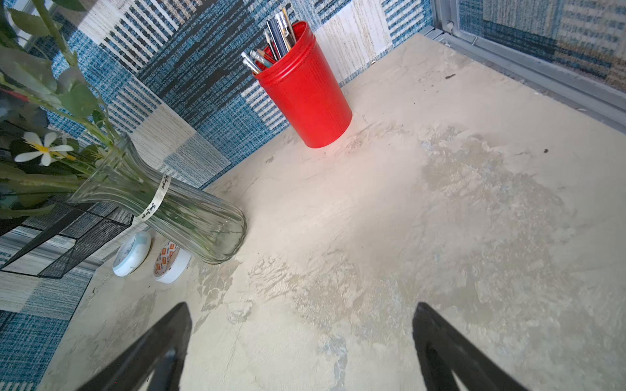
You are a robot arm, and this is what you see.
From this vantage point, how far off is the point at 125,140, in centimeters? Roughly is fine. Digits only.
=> 26
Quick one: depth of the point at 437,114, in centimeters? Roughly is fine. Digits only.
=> 31
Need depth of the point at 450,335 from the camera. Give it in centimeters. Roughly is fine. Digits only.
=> 7
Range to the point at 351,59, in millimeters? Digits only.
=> 477
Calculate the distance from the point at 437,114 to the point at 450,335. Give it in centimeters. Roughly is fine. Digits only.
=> 31
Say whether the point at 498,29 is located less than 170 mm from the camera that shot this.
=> No.
